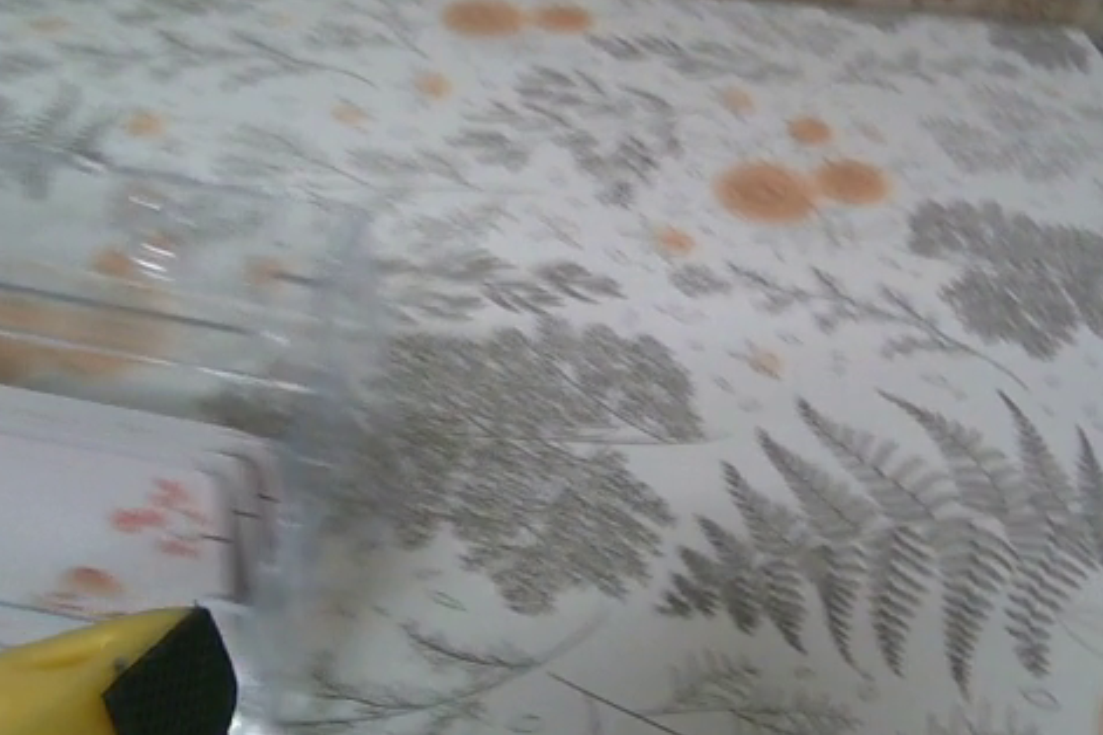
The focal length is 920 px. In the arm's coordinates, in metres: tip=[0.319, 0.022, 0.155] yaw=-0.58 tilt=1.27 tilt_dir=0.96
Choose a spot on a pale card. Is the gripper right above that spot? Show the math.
Pale card: pixel (55, 520)
Where the gripper would land: below the image
Error right in the image ≈ -0.114 m
Error up in the image ≈ 0.058 m
Image right, in the arm's axes = (cos(yaw), sin(yaw)) = (cos(-0.58), sin(-0.58)) = (0.836, -0.548)
Image up, in the arm's axes = (-sin(yaw), cos(yaw)) = (0.548, 0.836)
Move = error right × image right + error up × image up = -0.114 × (0.836, -0.548) + 0.058 × (0.548, 0.836) = (-0.064, 0.111) m
Goal = tip + move = (0.319, 0.022) + (-0.064, 0.111) = (0.255, 0.133) m
Length of the move = √((-0.064)² + 0.111²) = 0.128 m
Lined up (within 0.02 m)? 0.128 ≥ 0.02, so no
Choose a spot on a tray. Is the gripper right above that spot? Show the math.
Tray: pixel (265, 345)
Where the gripper would land: below the image
Error right in the image ≈ -0.118 m
Error up in the image ≈ 0.163 m
Image right, in the arm's axes = (cos(yaw), sin(yaw)) = (cos(-0.58), sin(-0.58)) = (0.836, -0.548)
Image up, in the arm's axes = (-sin(yaw), cos(yaw)) = (0.548, 0.836)
Move = error right × image right + error up × image up = -0.118 × (0.836, -0.548) + 0.163 × (0.548, 0.836) = (-0.009, 0.201) m
Goal = tip + move = (0.319, 0.022) + (-0.009, 0.201) = (0.310, 0.223) m
Length of the move = √((-0.009)² + 0.201²) = 0.201 m
Lined up (within 0.02 m)? 0.201 ≥ 0.02, so no
